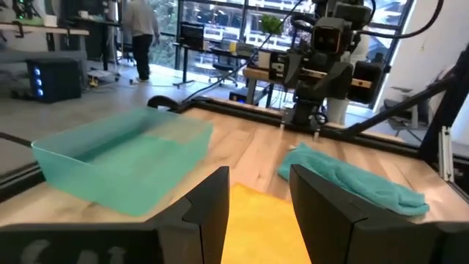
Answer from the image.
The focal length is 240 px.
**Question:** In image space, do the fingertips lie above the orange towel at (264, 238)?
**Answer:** yes

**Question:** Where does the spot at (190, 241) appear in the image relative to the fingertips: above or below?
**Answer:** below

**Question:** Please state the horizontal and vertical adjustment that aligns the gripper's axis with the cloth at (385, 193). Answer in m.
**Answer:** 0.249 meters to the right / 0.183 meters down

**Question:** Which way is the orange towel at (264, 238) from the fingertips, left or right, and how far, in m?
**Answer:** 0.028 meters to the right

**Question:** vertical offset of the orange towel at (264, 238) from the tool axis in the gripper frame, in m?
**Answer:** 0.187 meters down

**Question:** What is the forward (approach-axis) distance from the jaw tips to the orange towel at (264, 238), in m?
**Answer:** roughly 0.157 meters

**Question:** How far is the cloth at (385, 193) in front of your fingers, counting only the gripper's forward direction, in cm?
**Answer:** roughly 25.6 centimeters

